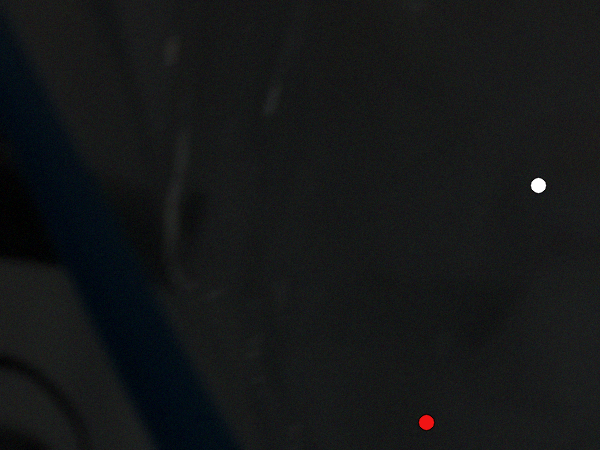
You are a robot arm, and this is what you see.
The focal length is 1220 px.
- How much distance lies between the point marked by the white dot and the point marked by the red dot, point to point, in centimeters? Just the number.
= 7.3
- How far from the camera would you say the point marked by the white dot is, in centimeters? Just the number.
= 27.7
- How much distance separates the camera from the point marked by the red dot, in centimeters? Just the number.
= 31.5
